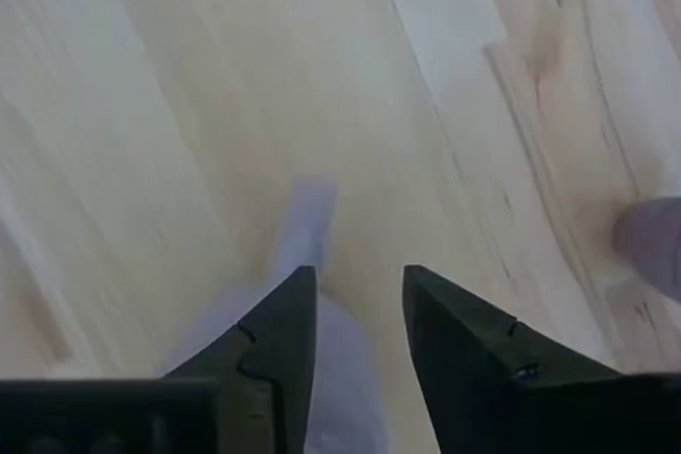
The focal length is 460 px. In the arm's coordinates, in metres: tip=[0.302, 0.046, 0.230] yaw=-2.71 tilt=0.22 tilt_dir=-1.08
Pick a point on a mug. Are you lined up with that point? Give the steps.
Mug: at (313, 235)
Going straight down, the gripper lands at: (343, 215)
Error right in the picture ≈ -0.013 m
Error up in the picture ≈ -0.009 m
Picture right, in the arm's axes = (cos(yaw), sin(yaw)) = (cos(-2.71), sin(-2.71)) = (-0.908, -0.418)
Picture up, in the arm's axes = (-sin(yaw), cos(yaw)) = (0.418, -0.908)
Move = error right × picture right + error up × picture up = -0.013 × (-0.908, -0.418) + (-0.009) × (0.418, -0.908) = (0.008, 0.014) m
New position = tip + move = (0.302, 0.046) + (0.008, 0.014) = (0.310, 0.060) m
Distance to move = √(0.008² + 0.014²) = 0.016 m
Lined up (within 0.02 m)? 0.016 < 0.02, so yes
